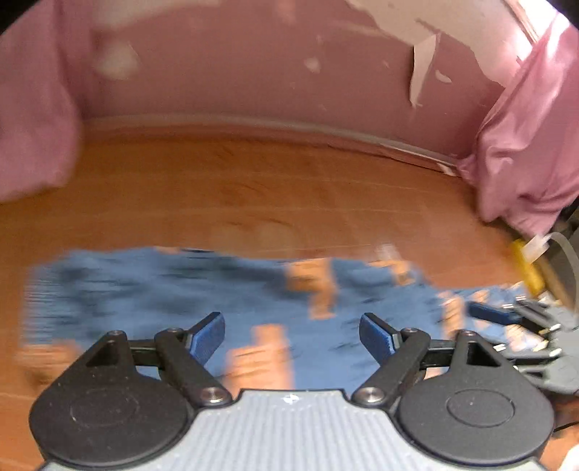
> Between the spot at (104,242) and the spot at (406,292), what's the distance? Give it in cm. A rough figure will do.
32cm
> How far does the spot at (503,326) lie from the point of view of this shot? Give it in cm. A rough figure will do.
30cm
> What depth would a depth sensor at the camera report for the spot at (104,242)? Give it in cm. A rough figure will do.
21cm
